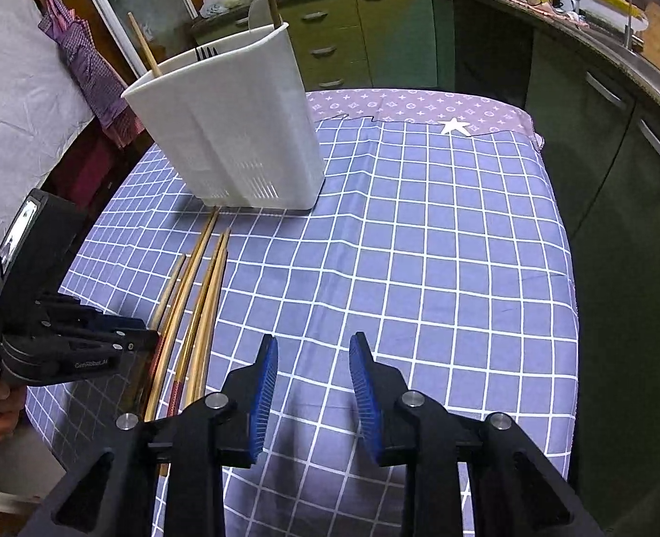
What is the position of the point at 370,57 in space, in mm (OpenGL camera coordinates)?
(247, 1174, -1353)

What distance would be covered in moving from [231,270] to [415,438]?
222mm

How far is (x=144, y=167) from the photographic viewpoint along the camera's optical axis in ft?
1.340

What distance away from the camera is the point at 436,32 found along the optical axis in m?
1.154

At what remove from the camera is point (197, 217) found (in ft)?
0.993

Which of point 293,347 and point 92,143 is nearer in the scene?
point 293,347

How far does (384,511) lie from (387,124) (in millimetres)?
373

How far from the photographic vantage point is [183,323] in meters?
0.235

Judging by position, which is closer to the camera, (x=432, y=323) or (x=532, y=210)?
(x=432, y=323)

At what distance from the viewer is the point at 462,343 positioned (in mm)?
185

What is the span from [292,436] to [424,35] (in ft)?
5.936

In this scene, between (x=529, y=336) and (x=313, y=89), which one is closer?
(x=529, y=336)

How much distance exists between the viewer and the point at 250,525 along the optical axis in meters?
0.141

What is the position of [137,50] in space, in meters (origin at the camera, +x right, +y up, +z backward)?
(-0.753, 0.892, -0.765)

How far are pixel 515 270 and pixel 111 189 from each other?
1635mm

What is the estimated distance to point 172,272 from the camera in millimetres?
269

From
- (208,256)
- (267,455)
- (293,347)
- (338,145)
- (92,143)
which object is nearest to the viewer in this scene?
(267,455)

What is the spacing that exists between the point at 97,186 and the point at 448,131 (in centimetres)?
147.9

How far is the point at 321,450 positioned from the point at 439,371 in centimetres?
9.3

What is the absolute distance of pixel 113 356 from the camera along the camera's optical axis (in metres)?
0.142

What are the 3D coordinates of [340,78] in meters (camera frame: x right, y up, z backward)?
(0.081, 1.101, -1.475)

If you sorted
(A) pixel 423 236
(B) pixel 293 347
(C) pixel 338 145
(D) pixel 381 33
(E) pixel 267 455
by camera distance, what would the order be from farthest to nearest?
1. (D) pixel 381 33
2. (C) pixel 338 145
3. (A) pixel 423 236
4. (B) pixel 293 347
5. (E) pixel 267 455

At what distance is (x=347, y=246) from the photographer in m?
0.242
